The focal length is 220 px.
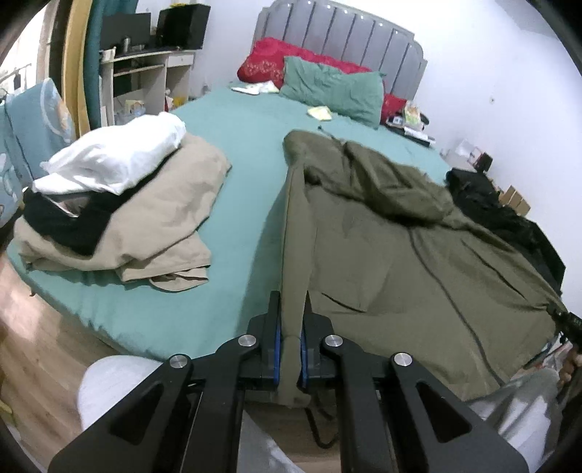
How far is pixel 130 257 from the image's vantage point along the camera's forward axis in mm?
212

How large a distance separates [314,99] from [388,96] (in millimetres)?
538

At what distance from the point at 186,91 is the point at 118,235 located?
1.888 m

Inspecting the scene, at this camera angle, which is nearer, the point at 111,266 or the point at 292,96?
the point at 111,266

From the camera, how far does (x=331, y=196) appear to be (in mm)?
360

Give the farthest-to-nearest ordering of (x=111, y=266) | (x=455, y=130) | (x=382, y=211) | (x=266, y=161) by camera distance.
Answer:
(x=455, y=130), (x=266, y=161), (x=382, y=211), (x=111, y=266)

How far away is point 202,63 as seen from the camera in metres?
1.413

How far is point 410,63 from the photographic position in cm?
125.1

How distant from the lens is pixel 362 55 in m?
1.302

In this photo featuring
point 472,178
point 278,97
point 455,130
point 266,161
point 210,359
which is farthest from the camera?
point 455,130

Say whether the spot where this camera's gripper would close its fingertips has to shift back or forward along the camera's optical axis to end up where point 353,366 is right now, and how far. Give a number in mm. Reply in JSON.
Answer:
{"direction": "back", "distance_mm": 70}

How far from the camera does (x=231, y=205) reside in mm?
378

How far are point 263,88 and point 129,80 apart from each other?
1140 mm

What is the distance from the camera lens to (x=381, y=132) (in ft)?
3.561

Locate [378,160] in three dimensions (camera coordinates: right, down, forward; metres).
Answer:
(0.198, -0.172, 0.447)

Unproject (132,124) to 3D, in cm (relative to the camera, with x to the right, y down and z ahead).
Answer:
(-26.1, -18.9, 27.2)

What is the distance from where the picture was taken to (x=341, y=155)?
46.0cm

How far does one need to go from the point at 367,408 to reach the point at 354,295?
198 mm

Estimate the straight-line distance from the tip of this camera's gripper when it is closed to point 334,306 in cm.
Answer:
11.2

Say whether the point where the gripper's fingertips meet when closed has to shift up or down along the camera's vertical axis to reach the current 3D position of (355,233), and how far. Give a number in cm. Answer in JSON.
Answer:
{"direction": "up", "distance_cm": 4.1}

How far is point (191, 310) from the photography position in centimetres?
23.5

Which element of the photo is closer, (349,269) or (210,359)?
(210,359)

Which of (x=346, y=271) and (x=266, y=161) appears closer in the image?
(x=346, y=271)

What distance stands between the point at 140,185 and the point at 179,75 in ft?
5.936

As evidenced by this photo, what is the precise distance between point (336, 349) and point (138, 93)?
78.35 inches

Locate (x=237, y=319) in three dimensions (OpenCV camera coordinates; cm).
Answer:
(-5.9, 9.4, 24.5)

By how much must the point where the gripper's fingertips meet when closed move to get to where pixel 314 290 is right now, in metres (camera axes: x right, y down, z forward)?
(0.028, 0.021, 0.106)
